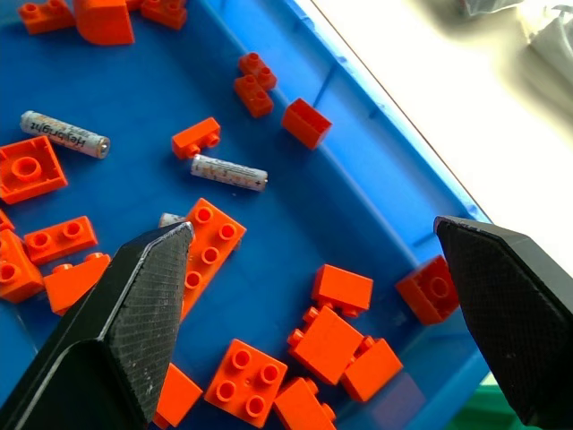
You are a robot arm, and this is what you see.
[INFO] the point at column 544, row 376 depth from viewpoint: 6.0 cm.
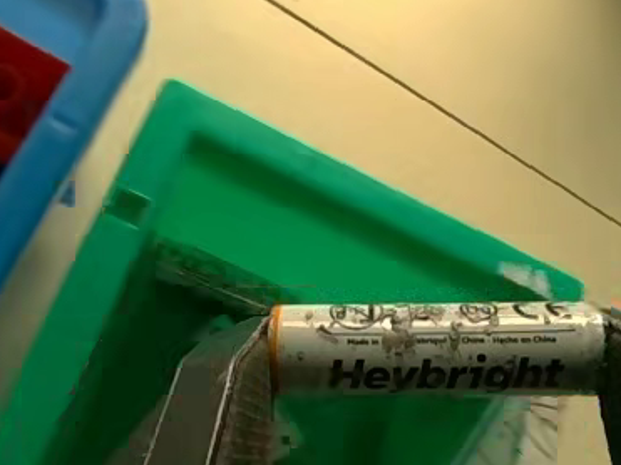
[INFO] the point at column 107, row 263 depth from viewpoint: 12.7 cm.
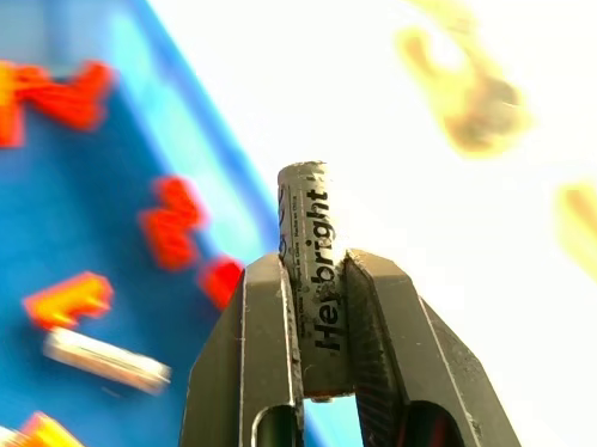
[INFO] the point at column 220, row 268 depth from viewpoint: 21.8 cm.
